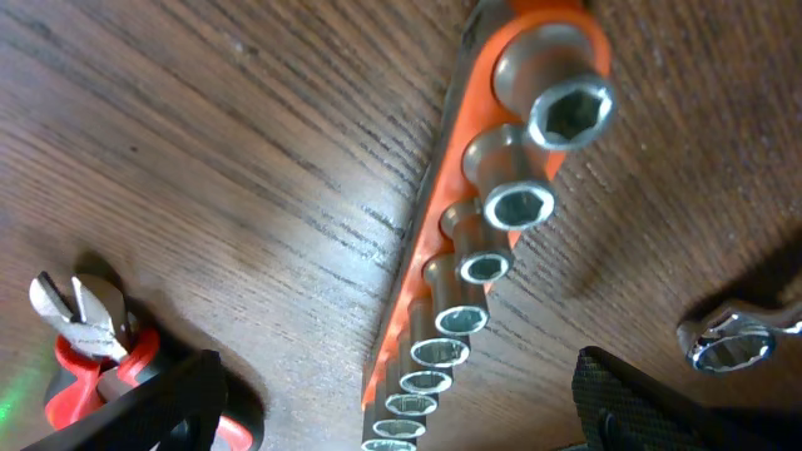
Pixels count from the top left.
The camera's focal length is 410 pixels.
With the origin at the orange socket rail at <503, 18> and x increasing to the left in the image, is the pliers at <98, 348>'s x coordinate negative or positive?
Answer:
positive
Suppose someone rolled the orange socket rail at <503, 18> directly at the pliers at <98, 348>. Would it head toward the left or right of the photo?
Answer:
left
